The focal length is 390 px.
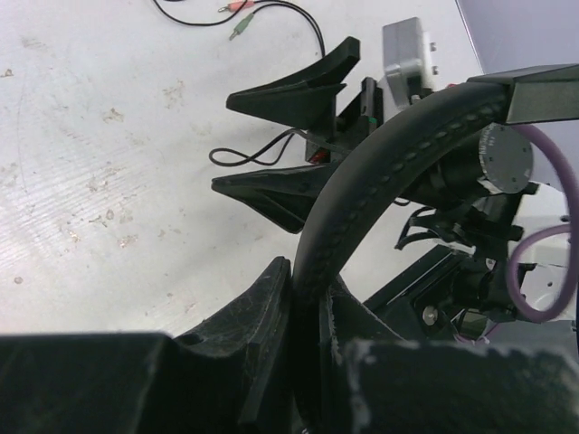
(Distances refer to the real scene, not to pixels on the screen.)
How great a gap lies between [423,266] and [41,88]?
536mm

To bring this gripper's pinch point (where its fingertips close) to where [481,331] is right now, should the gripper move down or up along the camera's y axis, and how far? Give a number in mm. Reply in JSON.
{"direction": "down", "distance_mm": 175}

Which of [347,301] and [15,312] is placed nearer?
[347,301]

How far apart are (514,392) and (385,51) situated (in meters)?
0.241

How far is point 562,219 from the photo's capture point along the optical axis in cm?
30.9

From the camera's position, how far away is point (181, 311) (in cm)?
45.0

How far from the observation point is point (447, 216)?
339mm

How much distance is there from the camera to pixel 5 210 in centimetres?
38.9

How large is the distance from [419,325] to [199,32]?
502mm

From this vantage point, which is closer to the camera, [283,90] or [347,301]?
[347,301]

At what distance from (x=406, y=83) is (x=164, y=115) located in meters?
0.307

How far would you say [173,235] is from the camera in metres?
0.450

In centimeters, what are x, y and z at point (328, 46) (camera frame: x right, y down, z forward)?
(5.5, -23.7, 54.3)

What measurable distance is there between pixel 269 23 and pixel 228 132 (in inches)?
6.15

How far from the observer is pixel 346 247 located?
0.099 metres

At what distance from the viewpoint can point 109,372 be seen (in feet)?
0.110

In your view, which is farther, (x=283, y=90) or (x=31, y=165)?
(x=31, y=165)

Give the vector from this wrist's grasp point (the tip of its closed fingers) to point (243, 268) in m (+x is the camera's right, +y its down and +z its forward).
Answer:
(-0.061, 0.045, 0.333)

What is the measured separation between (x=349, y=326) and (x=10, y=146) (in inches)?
16.82

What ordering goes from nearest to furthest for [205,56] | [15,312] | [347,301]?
[347,301], [15,312], [205,56]

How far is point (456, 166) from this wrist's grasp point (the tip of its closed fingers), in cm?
18.5

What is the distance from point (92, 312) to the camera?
41.5 centimetres

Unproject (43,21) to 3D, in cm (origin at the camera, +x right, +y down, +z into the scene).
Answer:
(-24.4, -19.5, 40.8)

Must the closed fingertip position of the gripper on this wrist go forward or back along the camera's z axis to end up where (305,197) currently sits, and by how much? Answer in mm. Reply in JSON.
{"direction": "forward", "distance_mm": 148}

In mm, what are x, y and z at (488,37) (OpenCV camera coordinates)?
(357, -322, 674)

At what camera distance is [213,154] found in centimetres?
47.2

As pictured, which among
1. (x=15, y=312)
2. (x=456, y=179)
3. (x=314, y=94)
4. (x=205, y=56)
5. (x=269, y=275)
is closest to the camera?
(x=269, y=275)
